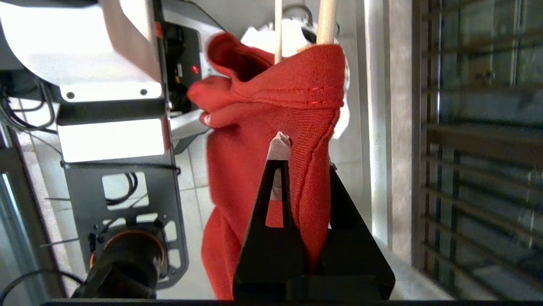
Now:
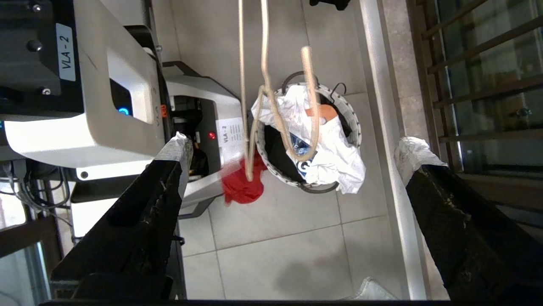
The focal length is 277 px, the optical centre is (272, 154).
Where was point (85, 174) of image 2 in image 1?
[71, 95]
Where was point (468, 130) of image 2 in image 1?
[450, 82]
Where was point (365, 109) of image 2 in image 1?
[353, 55]
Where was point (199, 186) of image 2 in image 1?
[179, 123]
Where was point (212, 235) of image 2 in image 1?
[191, 174]
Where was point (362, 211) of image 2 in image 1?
[338, 156]
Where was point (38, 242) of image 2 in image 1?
[3, 173]
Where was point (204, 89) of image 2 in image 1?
[188, 17]
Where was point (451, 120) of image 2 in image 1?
[435, 71]
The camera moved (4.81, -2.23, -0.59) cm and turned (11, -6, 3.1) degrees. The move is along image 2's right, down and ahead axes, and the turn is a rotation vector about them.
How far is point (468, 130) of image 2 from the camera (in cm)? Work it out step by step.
Match in image 1: (450, 82)
Lens distortion: small
With the camera's turn undone = (450, 82) rotated by (-11, 6, -3.1) degrees = (484, 123)
Parallax in x = 484 - 468 = 16 px
Pixels from centre = 484 - 272 = 212 px
Depth = (focal length · move right - pixels from centre · move ahead) / parallax = (277 · 4.81 - 212 · (-0.59)) / 16 = (1332.37 - (-125.08)) / 16 = 1457.45 / 16 = 91.1 cm
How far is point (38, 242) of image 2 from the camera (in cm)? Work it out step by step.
Match in image 1: (3, 173)
Lens distortion: small
With the camera's turn undone = (3, 173) rotated by (-11, 6, -3.1) degrees = (49, 237)
Parallax in x = 49 - 38 = 11 px
Pixels from centre = 49 - 272 = -223 px
Depth = (focal length · move right - pixels from centre · move ahead) / parallax = (277 · 4.81 - (-223) · (-0.59)) / 11 = (1332.37 - 131.57) / 11 = 1200.8 / 11 = 109.2 cm
